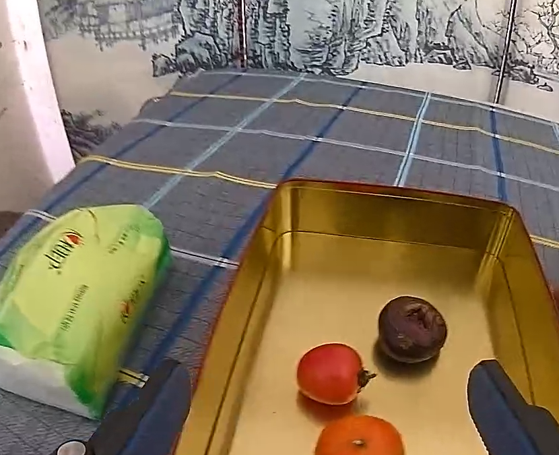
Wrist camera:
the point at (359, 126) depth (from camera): 48.9 centimetres
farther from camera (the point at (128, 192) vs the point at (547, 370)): the point at (128, 192)
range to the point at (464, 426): 18.7 centimetres
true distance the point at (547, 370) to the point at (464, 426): 5.5 centimetres
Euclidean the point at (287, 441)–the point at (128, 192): 28.9 centimetres
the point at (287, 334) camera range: 24.7 centimetres
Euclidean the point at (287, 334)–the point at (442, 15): 65.0 centimetres
